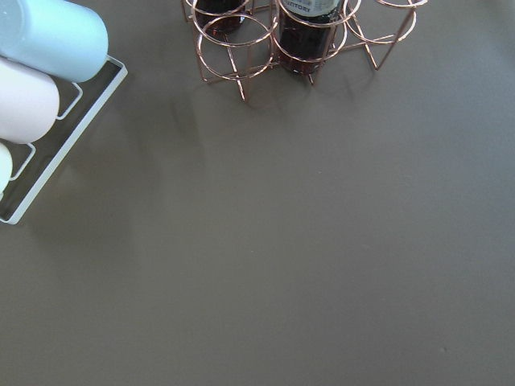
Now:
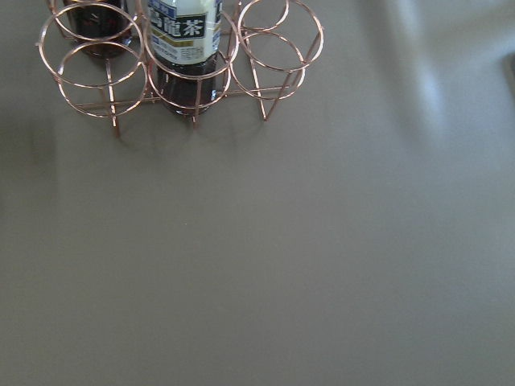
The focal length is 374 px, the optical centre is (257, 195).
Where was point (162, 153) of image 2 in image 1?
[287, 111]
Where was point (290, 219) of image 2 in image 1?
[416, 158]
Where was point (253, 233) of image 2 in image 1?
[382, 174]
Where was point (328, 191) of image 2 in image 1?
[450, 128]
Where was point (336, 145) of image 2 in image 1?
[451, 84]
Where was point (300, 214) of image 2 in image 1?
[425, 152]
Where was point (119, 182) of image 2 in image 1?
[253, 141]
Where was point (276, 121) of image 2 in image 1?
[387, 69]
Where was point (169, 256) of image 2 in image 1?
[307, 201]
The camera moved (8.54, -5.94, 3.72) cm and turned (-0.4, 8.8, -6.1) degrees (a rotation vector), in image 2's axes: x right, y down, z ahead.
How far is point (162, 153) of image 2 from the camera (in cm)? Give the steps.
Match in image 1: (287, 111)
Lens distortion: small
Without the rotation = (287, 111) rotated by (0.4, -8.8, 6.1) degrees = (238, 109)
Parallax in x = 238 - 162 = 76 px
Pixels from centre = 238 - 257 = -19 px
Depth = (focal length × move right - pixels from centre × move ahead) / parallax = (374 × 8.54 - (-19) × 3.72) / 76 = (3193.96 - (-70.68)) / 76 = 3264.64 / 76 = 43.0 cm
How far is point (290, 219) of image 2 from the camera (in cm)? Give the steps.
Match in image 1: (416, 158)
Lens distortion: small
Without the rotation = (416, 158) rotated by (0.4, -8.8, 6.1) degrees = (355, 171)
Parallax in x = 355 - 290 = 65 px
Pixels from centre = 355 - 257 = 98 px
Depth = (focal length × move right - pixels from centre × move ahead) / parallax = (374 × 8.54 - 98 × 3.72) / 65 = (3193.96 - 364.56) / 65 = 2829.4 / 65 = 43.5 cm
